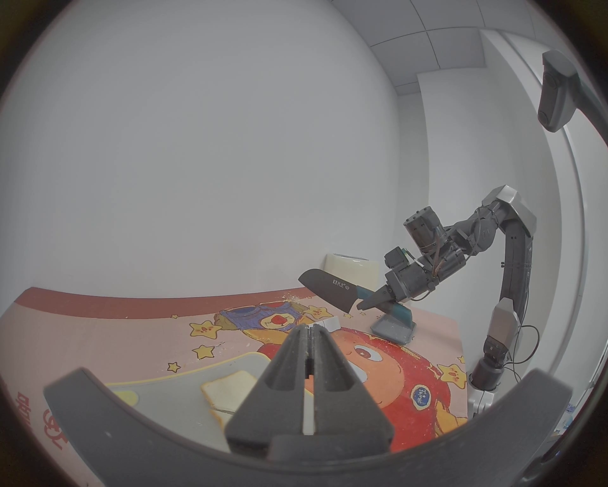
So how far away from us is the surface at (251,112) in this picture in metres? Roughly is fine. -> 0.43
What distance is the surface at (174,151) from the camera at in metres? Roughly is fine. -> 0.32
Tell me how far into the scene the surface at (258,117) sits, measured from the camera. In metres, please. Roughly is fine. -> 0.46
